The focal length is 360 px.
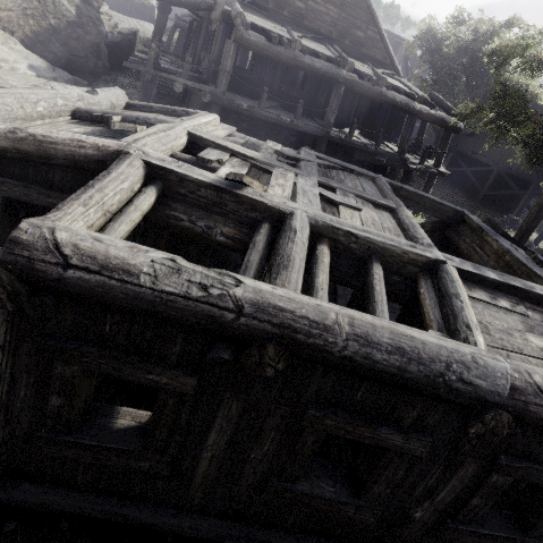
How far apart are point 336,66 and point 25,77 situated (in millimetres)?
10363

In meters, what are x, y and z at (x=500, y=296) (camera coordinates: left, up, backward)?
(-3.31, -0.36, -4.96)

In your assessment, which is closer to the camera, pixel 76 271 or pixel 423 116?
pixel 76 271

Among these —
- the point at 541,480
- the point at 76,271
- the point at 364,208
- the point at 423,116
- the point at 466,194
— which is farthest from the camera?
the point at 466,194

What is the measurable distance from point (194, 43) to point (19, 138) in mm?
21353

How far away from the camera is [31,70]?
12059 millimetres

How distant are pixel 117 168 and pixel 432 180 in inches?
680

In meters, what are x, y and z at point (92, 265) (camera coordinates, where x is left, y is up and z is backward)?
(1.37, 0.05, -2.95)

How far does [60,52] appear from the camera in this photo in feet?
55.6

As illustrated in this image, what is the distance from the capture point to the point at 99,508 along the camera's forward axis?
4.13 meters

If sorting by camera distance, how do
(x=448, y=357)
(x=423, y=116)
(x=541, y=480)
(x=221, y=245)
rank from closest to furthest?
(x=448, y=357) < (x=541, y=480) < (x=221, y=245) < (x=423, y=116)

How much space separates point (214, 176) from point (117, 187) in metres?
1.26

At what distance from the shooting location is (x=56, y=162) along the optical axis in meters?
4.90

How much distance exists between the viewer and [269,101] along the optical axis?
15303mm

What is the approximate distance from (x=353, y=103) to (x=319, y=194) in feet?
44.5

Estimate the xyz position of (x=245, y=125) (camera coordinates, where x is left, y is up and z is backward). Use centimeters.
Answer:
(110, 654, -1630)

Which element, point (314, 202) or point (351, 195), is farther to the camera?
point (351, 195)

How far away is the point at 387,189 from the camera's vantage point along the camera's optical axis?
8.13 metres

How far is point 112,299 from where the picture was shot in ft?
9.82

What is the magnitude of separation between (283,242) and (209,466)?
2566 millimetres

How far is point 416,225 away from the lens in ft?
19.9

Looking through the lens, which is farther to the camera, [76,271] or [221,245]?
[221,245]

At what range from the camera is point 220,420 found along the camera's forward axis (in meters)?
3.64
